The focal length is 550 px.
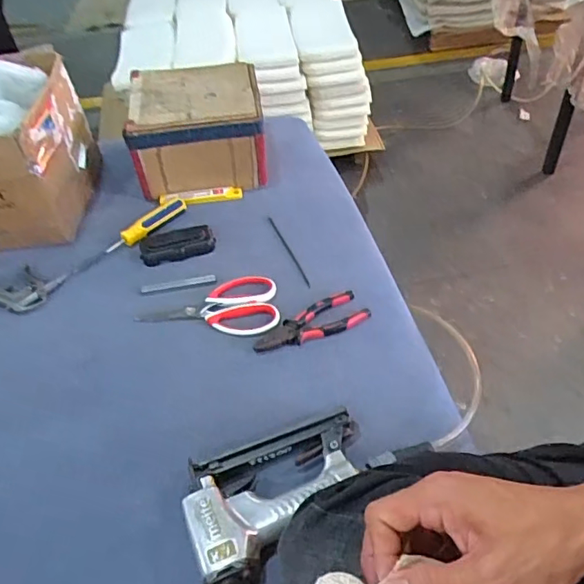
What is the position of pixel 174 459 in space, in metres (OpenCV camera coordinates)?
(-0.126, 0.180, 0.587)

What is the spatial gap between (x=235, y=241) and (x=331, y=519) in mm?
495

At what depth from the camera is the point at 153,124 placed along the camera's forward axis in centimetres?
84.9

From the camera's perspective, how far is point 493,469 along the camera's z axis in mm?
489

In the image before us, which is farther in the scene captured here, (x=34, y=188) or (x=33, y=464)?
(x=34, y=188)

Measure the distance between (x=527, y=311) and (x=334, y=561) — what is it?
151.0 centimetres

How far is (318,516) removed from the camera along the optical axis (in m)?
0.44

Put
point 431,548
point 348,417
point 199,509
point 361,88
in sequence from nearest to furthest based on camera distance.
point 431,548, point 199,509, point 348,417, point 361,88

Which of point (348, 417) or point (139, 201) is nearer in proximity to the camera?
point (348, 417)

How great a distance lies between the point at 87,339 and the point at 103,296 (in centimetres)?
8.1

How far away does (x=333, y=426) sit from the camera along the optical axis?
23.17 inches

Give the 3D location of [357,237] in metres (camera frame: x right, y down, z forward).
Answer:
(0.104, -0.086, 0.864)

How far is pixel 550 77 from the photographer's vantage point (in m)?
2.07

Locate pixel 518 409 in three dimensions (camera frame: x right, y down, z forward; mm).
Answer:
(611, 318, 1474)

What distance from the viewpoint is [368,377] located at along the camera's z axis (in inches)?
25.99

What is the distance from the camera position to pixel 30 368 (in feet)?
2.26

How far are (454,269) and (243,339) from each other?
136.0 centimetres

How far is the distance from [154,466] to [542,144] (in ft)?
8.24

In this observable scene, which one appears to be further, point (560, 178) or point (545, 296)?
point (560, 178)

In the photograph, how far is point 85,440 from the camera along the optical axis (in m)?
0.62

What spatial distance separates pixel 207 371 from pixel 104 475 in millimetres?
160

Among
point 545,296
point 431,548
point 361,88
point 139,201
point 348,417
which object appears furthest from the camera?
point 361,88

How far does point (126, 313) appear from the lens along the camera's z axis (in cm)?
74.0
